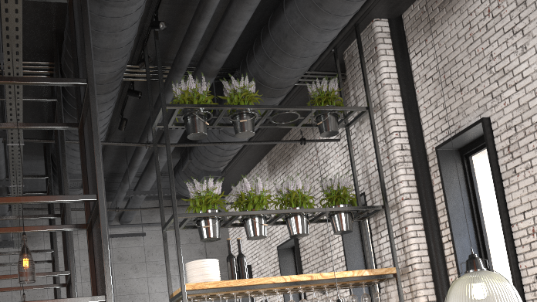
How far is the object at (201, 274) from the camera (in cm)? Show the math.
Edge pixels: (186, 274), (220, 276)
Real size ≈ 34.3 cm
Size in the image = √((220 - 186)² + (276 - 274)²) = 34 px
Focal length ≈ 680 px
Distance = focal length · real size / size in the image = 680 · 34.3 / 34 = 686.0 cm
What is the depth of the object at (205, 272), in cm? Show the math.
Edge pixels: (186, 272), (220, 272)
Real size ≈ 33.5 cm
Size in the image = 220 - 186 = 34 px
Distance = focal length · real size / size in the image = 680 · 33.5 / 34 = 670.0 cm
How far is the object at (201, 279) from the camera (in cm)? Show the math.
Edge pixels: (186, 281), (220, 280)
Real size ≈ 34.0 cm
Size in the image = √((220 - 186)² + (281 - 280)²) = 34 px
Distance = focal length · real size / size in the image = 680 · 34.0 / 34 = 680.0 cm
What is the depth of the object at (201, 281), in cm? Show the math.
Edge pixels: (186, 282), (219, 281)
Real size ≈ 33.3 cm
Size in the image = √((219 - 186)² + (282 - 281)²) = 33 px
Distance = focal length · real size / size in the image = 680 · 33.3 / 33 = 686.2 cm
